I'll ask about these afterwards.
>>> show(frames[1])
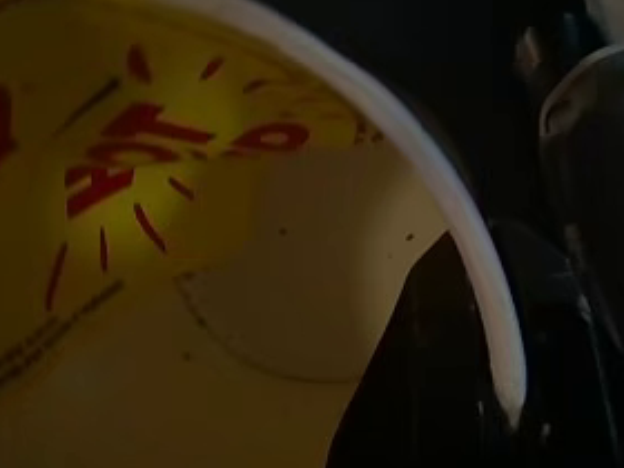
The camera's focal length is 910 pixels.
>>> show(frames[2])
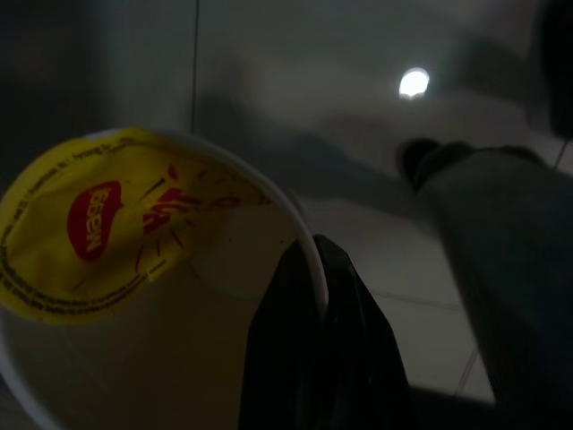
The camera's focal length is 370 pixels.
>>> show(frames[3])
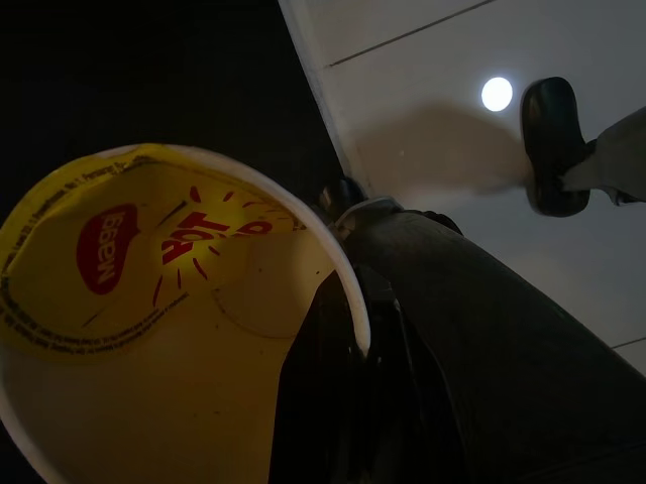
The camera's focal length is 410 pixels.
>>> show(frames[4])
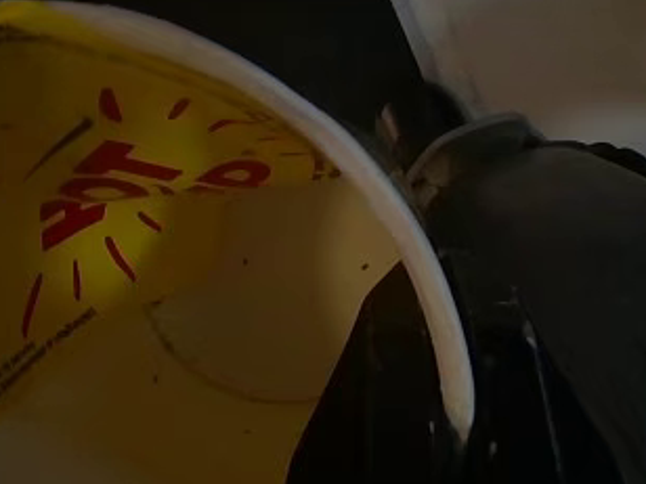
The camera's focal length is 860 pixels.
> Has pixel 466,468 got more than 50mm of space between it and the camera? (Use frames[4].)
Yes
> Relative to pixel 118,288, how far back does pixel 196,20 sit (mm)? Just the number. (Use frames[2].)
515
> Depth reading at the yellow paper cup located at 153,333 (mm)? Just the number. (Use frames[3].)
123
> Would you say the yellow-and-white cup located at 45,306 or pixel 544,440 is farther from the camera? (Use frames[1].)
yellow-and-white cup located at 45,306
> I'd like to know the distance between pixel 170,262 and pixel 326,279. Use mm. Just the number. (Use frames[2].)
52
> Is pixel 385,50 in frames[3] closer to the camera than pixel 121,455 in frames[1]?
No
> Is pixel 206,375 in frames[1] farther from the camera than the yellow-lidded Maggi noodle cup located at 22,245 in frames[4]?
Yes
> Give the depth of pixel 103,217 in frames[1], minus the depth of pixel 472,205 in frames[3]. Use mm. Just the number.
-479
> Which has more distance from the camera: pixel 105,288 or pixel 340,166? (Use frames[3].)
pixel 340,166
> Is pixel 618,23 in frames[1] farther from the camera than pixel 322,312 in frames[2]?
Yes
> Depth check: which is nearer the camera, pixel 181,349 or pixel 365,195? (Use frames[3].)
pixel 181,349
